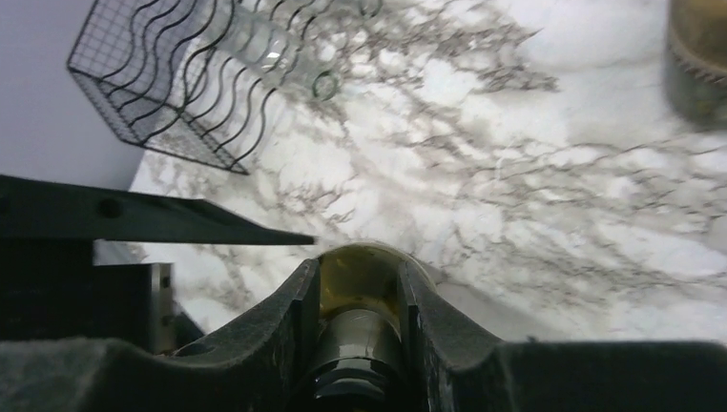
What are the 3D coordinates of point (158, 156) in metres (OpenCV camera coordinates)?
(-0.307, -0.074, 0.632)

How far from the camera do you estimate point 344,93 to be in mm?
442

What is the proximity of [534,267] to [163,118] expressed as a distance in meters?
0.570

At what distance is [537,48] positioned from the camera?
0.334m

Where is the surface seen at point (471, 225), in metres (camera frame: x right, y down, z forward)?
(0.089, 0.016, 0.337)

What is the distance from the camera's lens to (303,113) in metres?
0.471

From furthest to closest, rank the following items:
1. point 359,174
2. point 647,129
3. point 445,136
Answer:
point 359,174 > point 445,136 > point 647,129

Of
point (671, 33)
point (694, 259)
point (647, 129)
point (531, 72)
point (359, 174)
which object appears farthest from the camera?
point (359, 174)

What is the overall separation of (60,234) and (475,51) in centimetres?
33.3

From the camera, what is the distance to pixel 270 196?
47.7 centimetres

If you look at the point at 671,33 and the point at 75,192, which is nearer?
the point at 75,192

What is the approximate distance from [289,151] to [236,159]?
0.091m

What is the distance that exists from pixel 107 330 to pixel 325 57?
1.207 feet

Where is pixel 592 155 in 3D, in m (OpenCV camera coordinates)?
(0.167, -0.036, 0.295)

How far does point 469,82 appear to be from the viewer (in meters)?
0.362

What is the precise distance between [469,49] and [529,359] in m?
0.378

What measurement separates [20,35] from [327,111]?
0.414 meters

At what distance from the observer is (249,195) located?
0.497 m

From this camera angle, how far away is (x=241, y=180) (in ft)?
1.678

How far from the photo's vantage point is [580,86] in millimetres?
309

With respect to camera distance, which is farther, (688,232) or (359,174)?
(359,174)

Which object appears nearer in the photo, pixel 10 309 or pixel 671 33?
pixel 10 309

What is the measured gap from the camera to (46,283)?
0.521 ft
